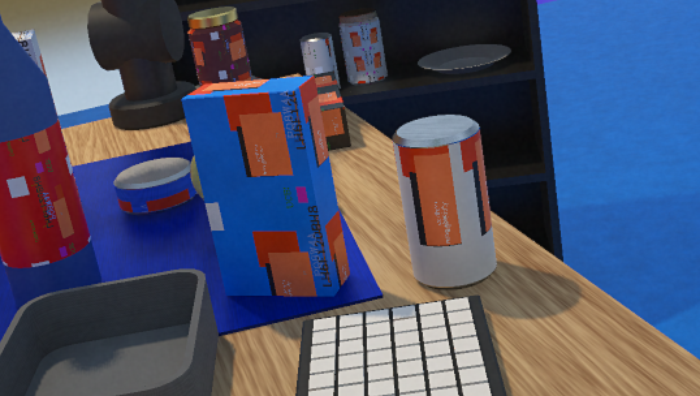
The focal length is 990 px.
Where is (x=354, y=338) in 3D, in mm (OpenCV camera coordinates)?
(3, 96, 679)

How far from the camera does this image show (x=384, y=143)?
1123mm

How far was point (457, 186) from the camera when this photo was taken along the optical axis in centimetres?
72.5

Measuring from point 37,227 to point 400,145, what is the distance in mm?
315

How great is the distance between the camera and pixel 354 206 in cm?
95.6

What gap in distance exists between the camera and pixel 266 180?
0.753 m

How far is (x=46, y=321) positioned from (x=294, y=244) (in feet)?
0.645

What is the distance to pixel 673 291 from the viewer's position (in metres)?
2.453

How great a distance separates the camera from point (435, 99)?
225.4 centimetres

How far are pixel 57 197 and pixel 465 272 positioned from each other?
343mm

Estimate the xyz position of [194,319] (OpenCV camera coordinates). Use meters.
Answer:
(-0.105, 0.082, 0.671)

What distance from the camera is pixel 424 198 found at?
73.2cm

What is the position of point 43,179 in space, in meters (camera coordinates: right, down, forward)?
(-0.251, -0.015, 0.811)

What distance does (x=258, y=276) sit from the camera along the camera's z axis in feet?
2.593

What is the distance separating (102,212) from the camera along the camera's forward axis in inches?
41.44

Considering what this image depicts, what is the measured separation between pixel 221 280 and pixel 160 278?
0.094 metres
